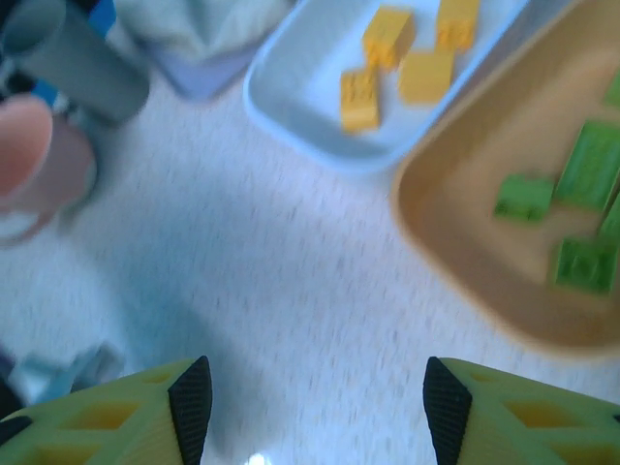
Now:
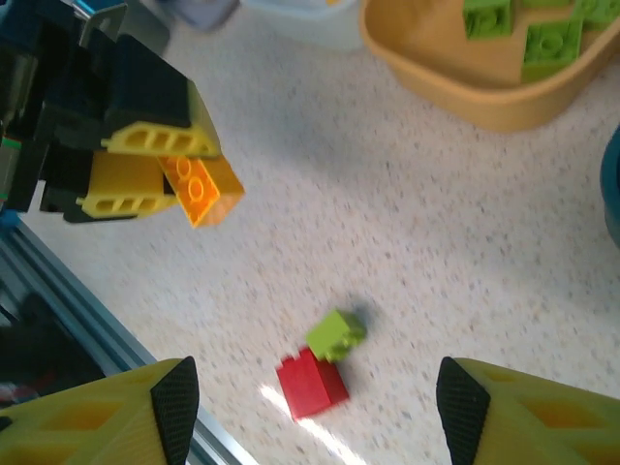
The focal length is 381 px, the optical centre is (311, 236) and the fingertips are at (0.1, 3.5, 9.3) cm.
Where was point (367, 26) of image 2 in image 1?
[400, 210]
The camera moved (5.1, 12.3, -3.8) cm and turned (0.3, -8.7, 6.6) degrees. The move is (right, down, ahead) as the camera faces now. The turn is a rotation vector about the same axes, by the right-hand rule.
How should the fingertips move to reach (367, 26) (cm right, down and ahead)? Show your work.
Same point in image 1: (400, 210)
Lens distortion: small
Corrected for the turn = (400, 210) rotated by (-0.3, 8.7, -6.6) degrees = (460, 197)
Shift in y = 197 - 26 = 171 px
Pixels from centre = 197 - 236 = -39 px
Depth = (focal length × move down - pixels from centre × move ahead) / shift = (381 × 12.3 - (-39) × (-3.8)) / 171 = (4686.3 - 148.2) / 171 = 4538.1 / 171 = 26.5 cm
Right of the camera ≈ 4.0 cm
Down from the camera ≈ -14.8 cm
Offset = (right, down, depth) - fingertips = (4.0, -14.8, 26.5) - (0.1, 3.5, 9.3) = (3.9, -18.3, 17.2) cm
Would closing now pinch that exact spot? no
